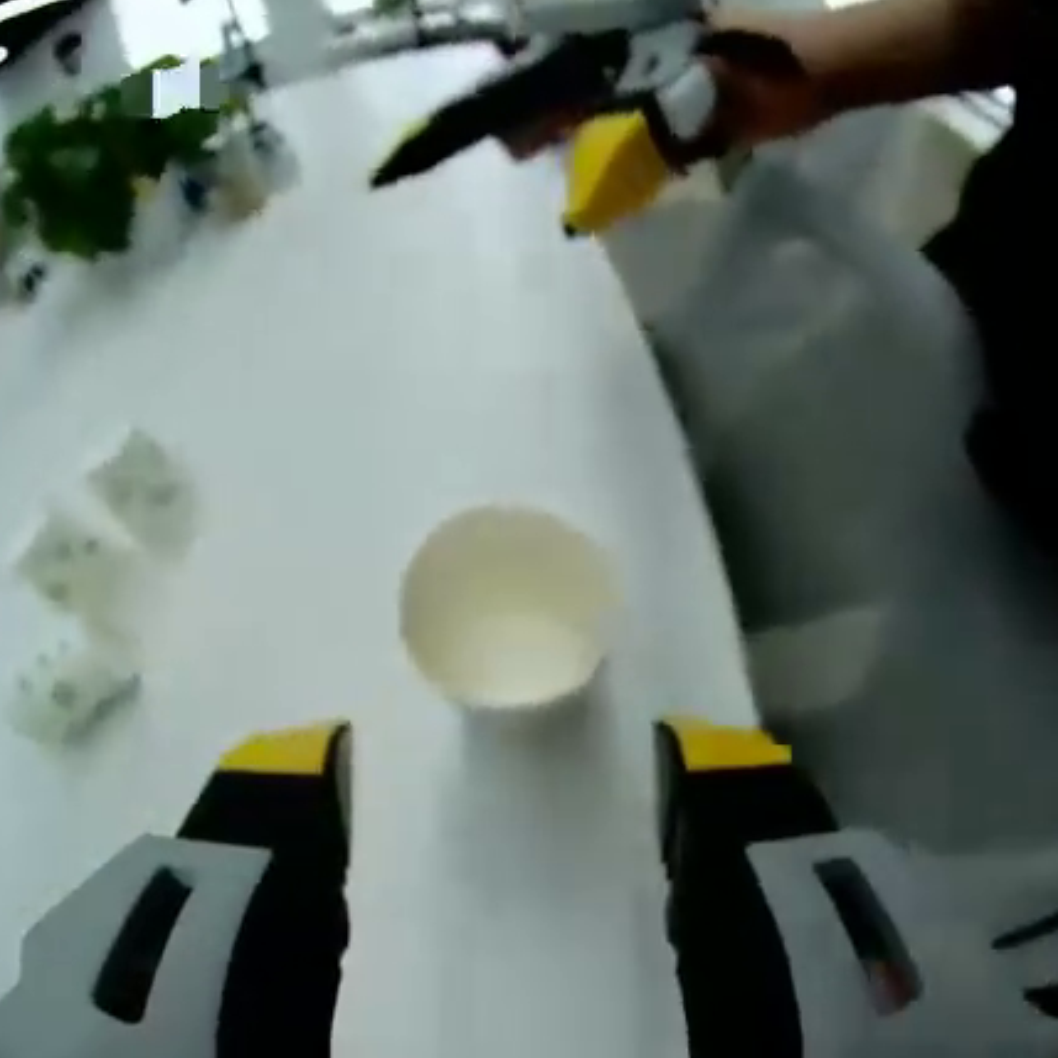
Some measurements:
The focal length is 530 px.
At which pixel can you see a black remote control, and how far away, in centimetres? I don't see the black remote control anywhere in the frame.
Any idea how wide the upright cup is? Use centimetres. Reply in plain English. A grasp on the upright cup requires a jaw opening of about 6.8cm.
